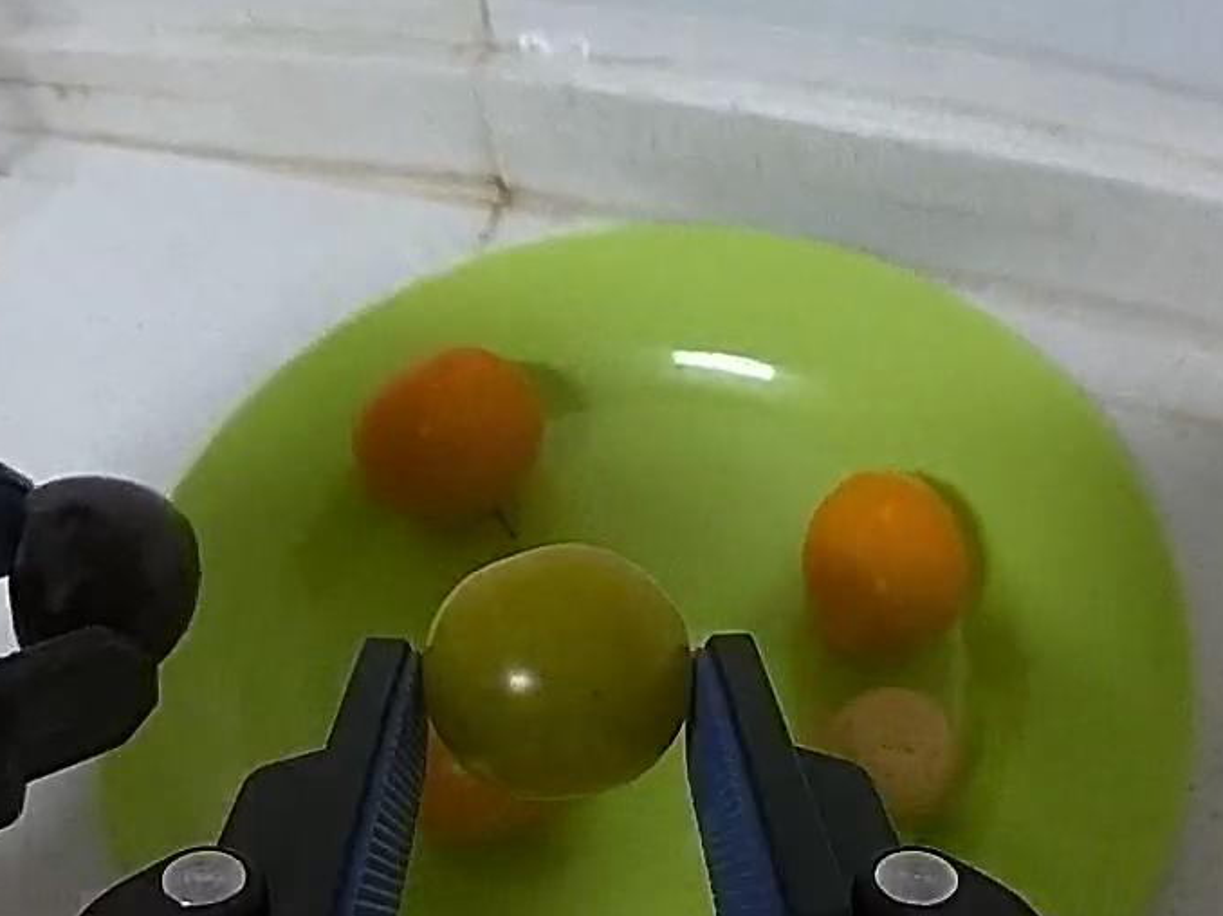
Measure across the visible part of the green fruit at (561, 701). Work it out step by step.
Real size: about 2.8 cm
Edge pixels: (544, 547), (572, 799)
Size in the image = sqrt((572 - 544)^2 + (799 - 547)^2) = 254 px
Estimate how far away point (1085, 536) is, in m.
0.203
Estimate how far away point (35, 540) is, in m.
0.138
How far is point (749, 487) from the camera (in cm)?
23.8
